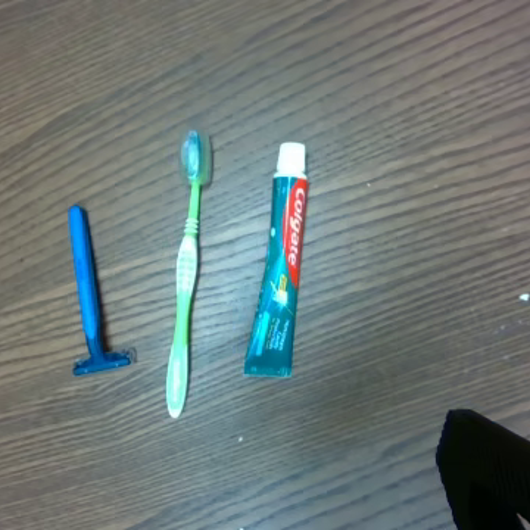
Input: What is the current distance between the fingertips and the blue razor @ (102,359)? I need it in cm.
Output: 24
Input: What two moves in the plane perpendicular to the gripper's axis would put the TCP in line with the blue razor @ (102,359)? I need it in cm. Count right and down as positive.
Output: -7, 12
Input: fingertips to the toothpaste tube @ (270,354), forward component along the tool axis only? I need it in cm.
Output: 17
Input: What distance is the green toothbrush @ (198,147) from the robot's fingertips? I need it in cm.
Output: 24
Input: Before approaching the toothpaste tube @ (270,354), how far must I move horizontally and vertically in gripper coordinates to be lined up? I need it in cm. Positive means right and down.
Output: 4, 10
